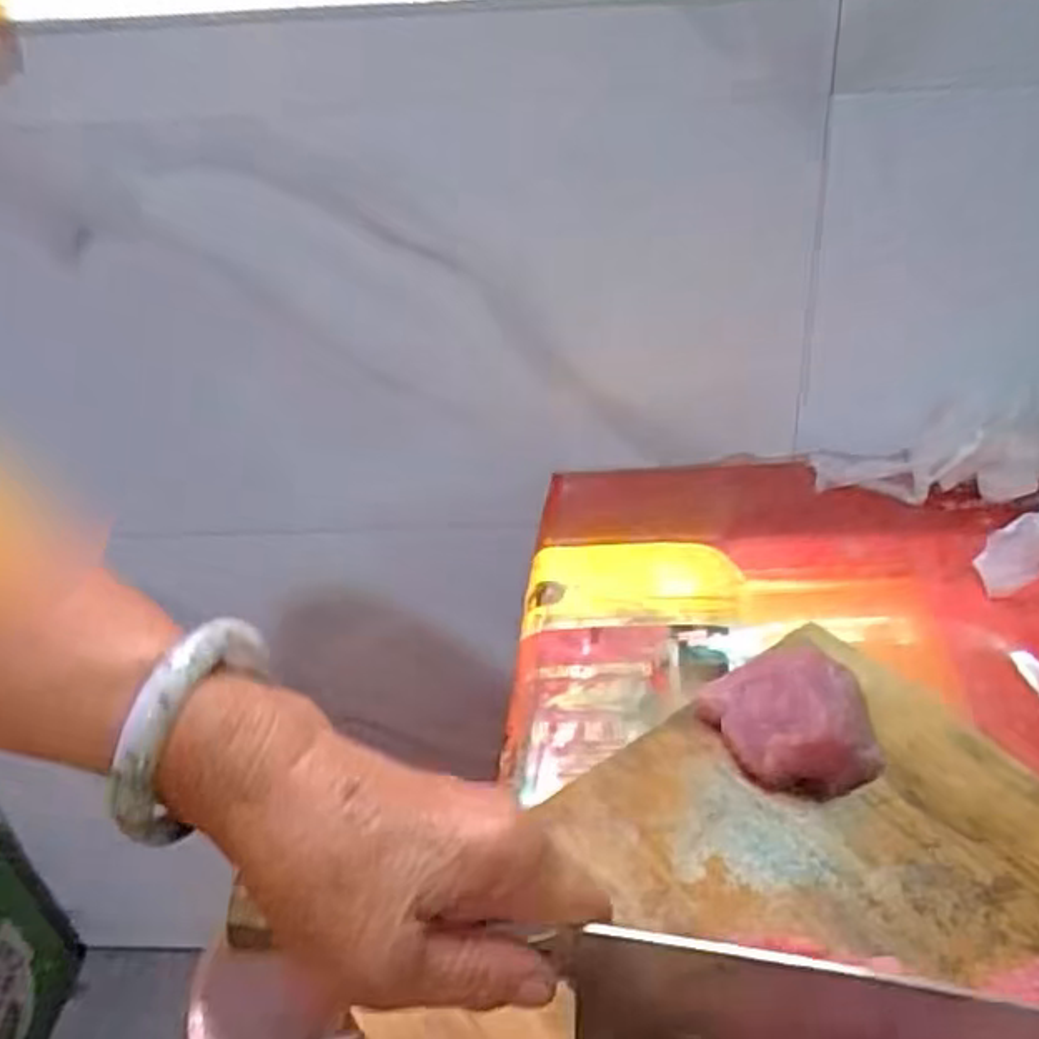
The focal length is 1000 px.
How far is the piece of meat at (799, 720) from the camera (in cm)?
47.9
